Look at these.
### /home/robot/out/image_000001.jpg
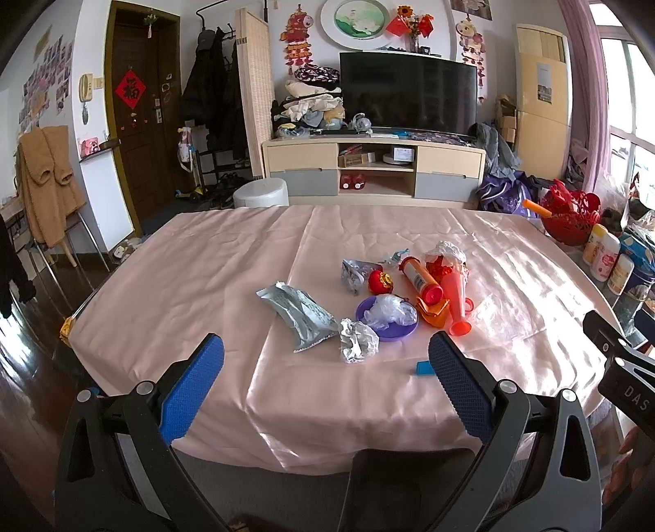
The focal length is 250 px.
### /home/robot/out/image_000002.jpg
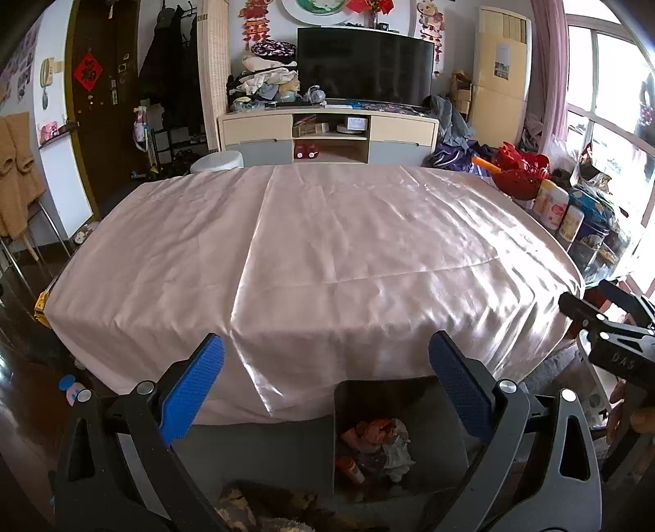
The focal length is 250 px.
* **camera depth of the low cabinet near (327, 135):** 1553 mm
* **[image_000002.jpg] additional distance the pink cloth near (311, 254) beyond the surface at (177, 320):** 98 mm
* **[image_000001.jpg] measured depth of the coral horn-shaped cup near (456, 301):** 292 mm
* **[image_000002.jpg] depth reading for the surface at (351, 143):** 1714 mm
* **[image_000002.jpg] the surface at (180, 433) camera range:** 60 mm
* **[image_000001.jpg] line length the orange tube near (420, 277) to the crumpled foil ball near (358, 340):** 126 mm
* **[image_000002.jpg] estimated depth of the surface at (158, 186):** 568 mm
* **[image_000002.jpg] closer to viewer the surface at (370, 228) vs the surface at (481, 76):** the surface at (370, 228)
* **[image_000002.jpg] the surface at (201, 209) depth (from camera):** 440 mm
